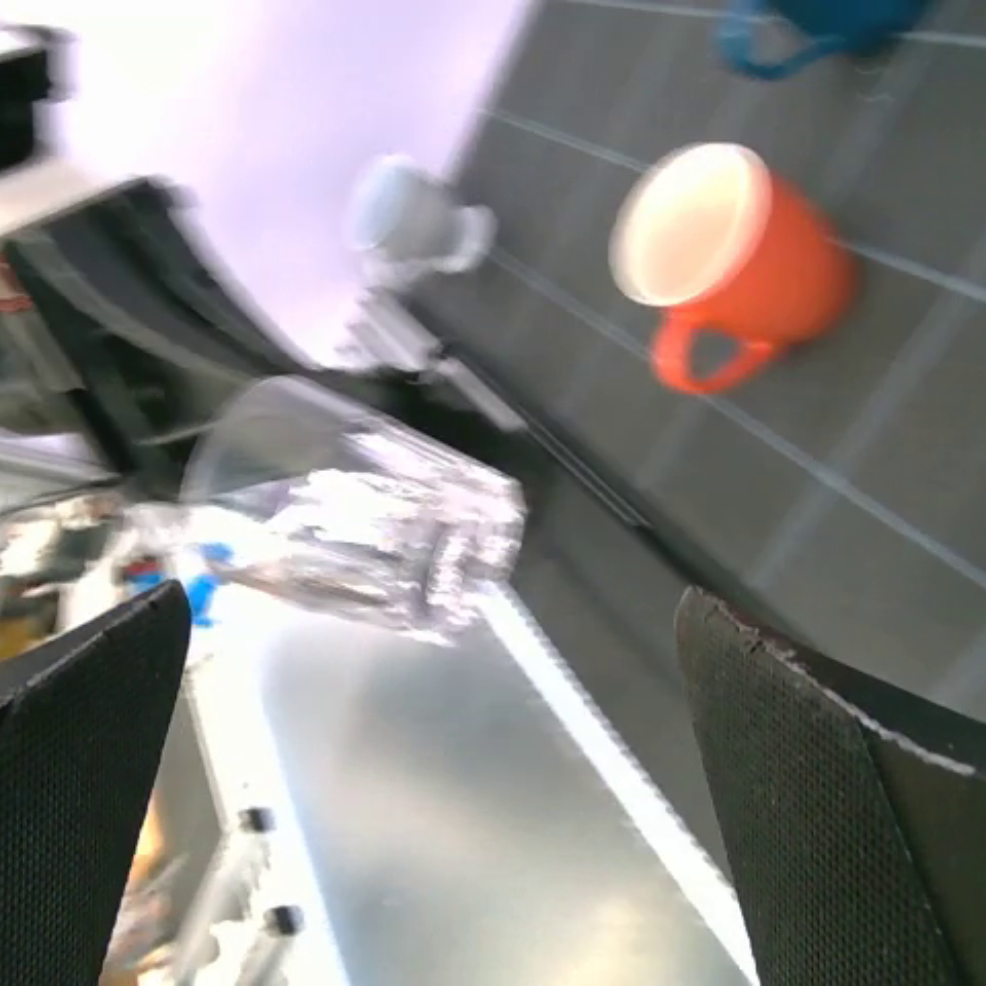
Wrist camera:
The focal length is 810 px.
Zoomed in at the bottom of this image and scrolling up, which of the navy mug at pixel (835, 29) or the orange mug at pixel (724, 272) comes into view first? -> the orange mug
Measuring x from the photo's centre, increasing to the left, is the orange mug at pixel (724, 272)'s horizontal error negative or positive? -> negative
